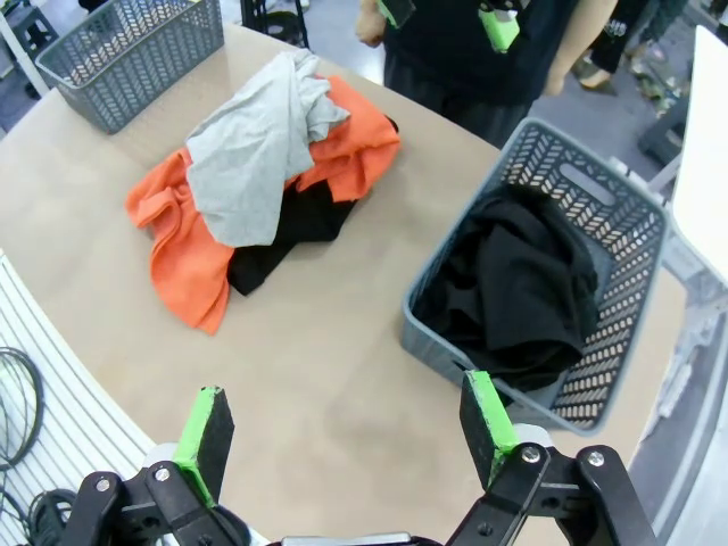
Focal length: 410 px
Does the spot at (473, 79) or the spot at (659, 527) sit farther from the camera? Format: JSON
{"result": "spot at (659, 527)"}

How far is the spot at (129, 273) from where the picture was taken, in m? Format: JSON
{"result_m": 0.482}

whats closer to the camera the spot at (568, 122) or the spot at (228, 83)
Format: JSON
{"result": "spot at (228, 83)"}

